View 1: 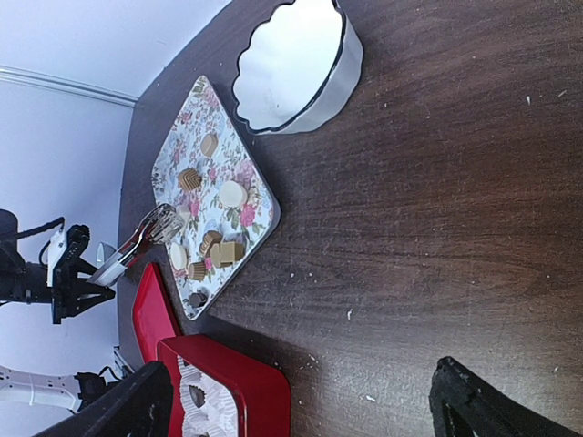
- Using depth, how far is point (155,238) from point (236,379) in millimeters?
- 239 millimeters
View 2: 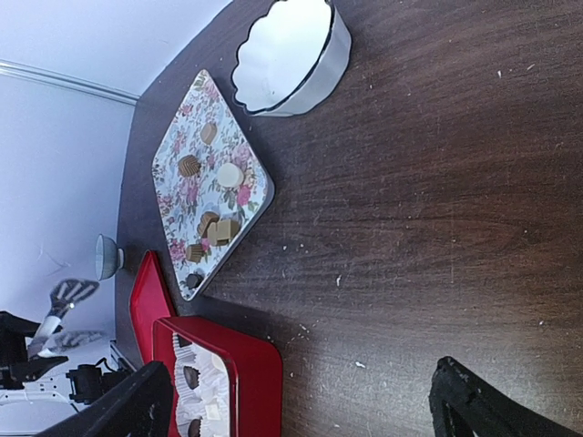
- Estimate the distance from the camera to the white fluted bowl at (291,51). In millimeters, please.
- 302 millimeters
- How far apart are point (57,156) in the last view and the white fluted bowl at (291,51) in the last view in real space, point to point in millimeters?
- 733 millimeters
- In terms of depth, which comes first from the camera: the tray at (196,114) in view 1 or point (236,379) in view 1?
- point (236,379) in view 1
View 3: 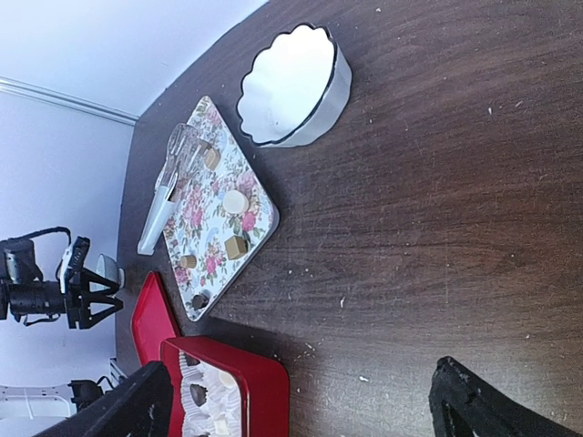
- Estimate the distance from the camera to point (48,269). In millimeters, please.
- 629 millimeters
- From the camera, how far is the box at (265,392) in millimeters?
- 255 millimeters
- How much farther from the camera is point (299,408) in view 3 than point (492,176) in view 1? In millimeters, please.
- 105 millimeters
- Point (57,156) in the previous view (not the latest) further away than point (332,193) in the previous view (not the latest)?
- yes
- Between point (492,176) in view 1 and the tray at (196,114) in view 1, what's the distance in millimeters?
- 408 millimeters
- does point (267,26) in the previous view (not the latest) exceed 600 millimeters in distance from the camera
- no
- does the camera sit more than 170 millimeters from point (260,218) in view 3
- yes
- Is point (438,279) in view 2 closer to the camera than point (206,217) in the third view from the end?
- yes
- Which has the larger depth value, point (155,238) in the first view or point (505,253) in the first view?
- point (155,238) in the first view
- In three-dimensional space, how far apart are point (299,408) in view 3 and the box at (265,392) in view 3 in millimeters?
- 42 millimeters
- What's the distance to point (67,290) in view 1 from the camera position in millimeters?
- 330 millimeters
